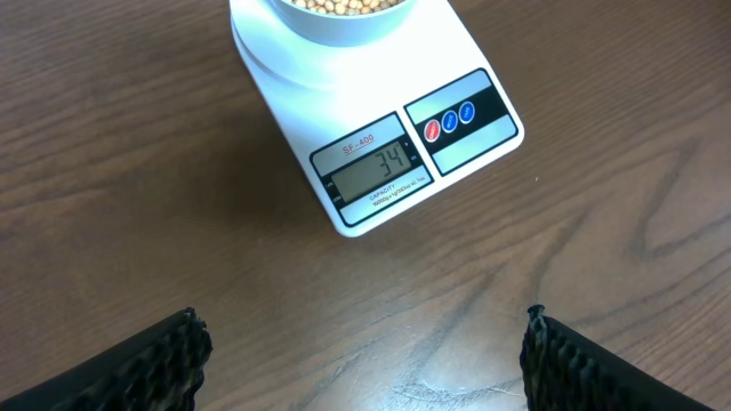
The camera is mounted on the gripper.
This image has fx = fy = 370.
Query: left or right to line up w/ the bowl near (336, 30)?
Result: Left
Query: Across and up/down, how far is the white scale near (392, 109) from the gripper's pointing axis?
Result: Right: 2 cm, up: 2 cm
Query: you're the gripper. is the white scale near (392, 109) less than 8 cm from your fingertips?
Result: No
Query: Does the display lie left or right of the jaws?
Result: Right
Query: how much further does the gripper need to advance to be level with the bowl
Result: 16 cm
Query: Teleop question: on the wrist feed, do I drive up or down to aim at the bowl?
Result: Up
